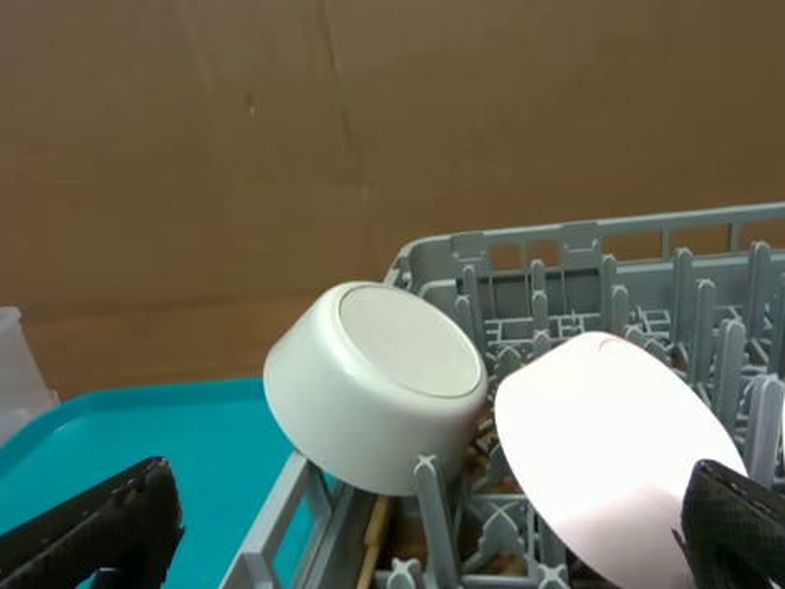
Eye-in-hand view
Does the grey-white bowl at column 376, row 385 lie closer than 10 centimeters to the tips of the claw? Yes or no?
no
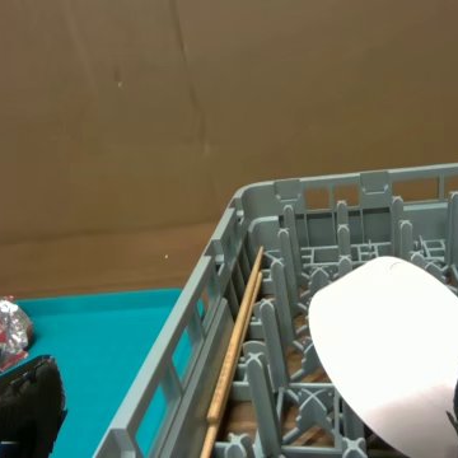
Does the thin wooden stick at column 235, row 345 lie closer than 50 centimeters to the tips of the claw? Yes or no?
yes
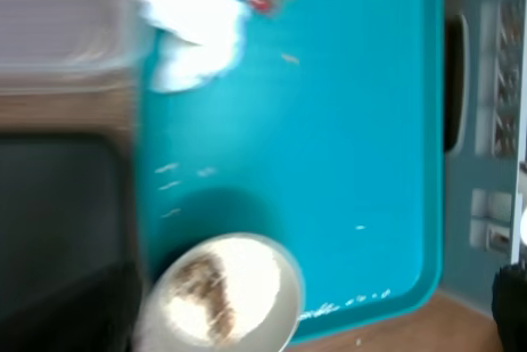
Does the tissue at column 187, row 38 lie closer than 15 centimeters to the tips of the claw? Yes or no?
no
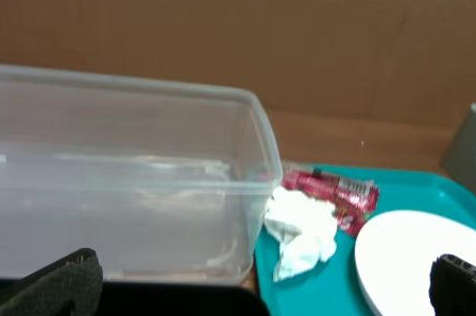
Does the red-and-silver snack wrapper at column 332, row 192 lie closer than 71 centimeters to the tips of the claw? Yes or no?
yes
